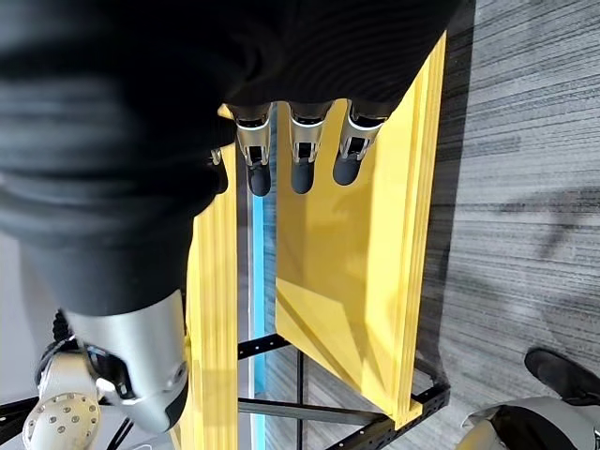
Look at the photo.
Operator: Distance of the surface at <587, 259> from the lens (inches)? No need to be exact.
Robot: 17 in
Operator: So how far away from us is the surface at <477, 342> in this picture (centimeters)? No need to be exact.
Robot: 54 cm
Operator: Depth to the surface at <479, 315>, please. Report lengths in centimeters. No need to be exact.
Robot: 53 cm
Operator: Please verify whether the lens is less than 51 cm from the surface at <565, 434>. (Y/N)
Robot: Y
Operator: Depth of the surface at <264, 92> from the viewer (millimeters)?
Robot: 84 mm
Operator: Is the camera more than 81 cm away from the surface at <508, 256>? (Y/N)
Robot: N
